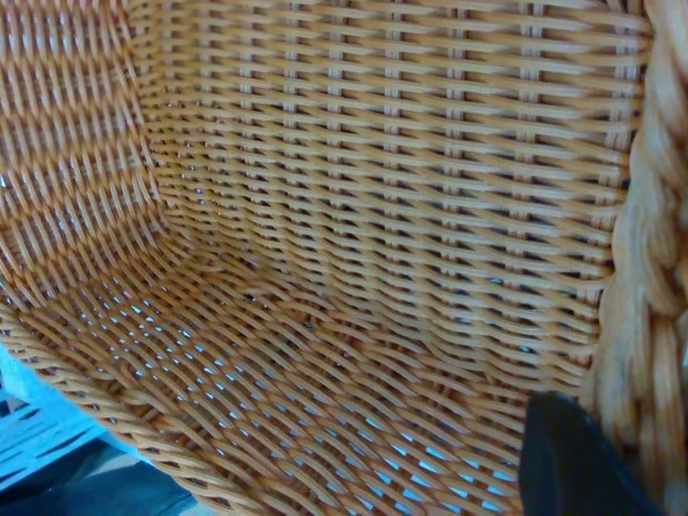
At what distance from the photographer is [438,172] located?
255mm

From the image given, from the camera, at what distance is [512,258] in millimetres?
243

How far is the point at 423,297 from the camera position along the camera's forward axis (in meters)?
0.273

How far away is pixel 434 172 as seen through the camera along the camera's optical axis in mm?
254

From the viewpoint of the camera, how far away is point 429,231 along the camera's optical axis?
26.2cm

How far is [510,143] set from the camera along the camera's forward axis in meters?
0.233

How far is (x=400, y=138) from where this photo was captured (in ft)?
0.847

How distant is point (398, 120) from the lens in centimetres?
25.7

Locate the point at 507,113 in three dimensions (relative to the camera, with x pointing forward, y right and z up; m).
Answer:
(0.232, 0.060, 0.053)
